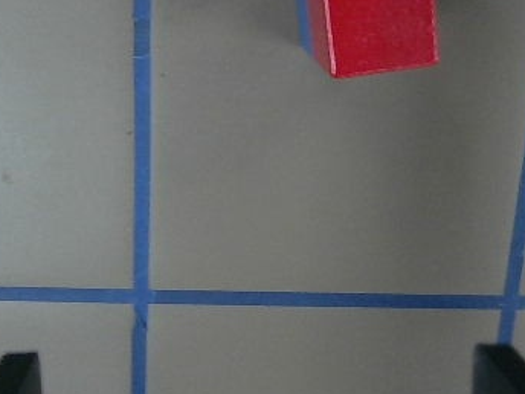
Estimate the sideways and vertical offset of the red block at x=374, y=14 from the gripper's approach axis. right 0.066 m, up 0.086 m
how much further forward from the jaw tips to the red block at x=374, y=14 about 0.167 m
